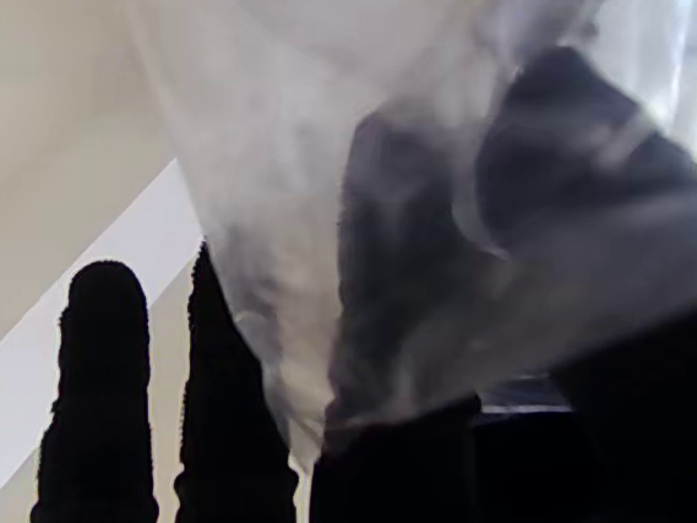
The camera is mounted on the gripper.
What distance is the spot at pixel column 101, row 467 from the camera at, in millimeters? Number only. 116
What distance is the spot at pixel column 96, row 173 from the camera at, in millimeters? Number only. 374
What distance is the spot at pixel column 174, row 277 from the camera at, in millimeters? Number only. 397
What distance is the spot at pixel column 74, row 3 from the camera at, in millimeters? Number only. 366
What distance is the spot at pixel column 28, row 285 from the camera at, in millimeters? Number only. 348
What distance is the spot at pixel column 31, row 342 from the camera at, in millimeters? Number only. 346
